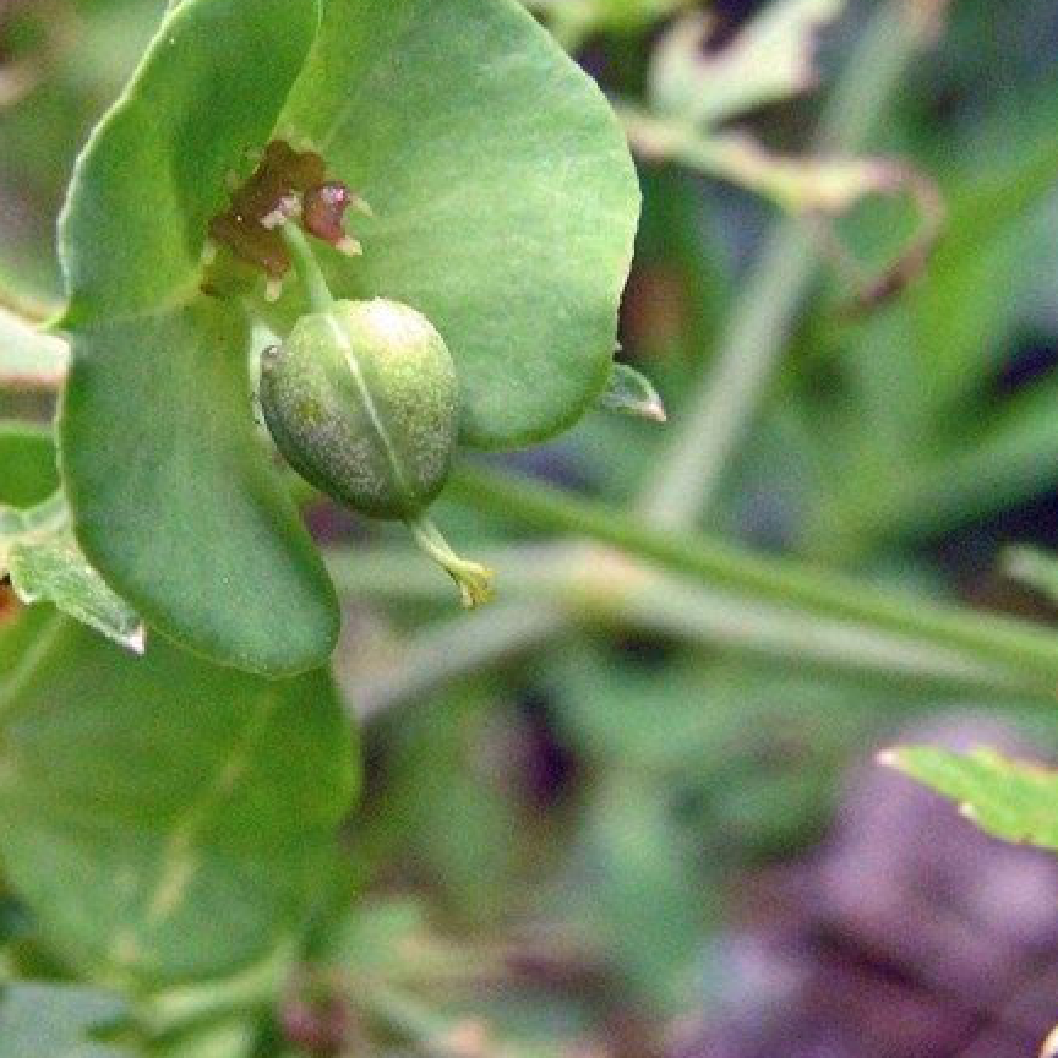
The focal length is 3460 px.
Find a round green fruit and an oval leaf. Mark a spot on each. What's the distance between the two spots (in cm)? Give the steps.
Round green fruit: pixel (366, 405), depth ≈ 6.3 cm
Oval leaf: pixel (187, 344), depth ≈ 6.6 cm
Gap in the image plane ≈ 0.4 cm
Depth gap = 6.6 - 6.3 = 0.3 cm
Straight-line distance = √(gap in the image plane² + depth gap²) = √(0.4² + 0.3²) = 0.5 cm
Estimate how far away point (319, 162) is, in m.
0.068
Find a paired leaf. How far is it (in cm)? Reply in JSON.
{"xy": [461, 170], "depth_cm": 6.8}
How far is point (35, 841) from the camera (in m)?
0.079
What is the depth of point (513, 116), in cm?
6.8
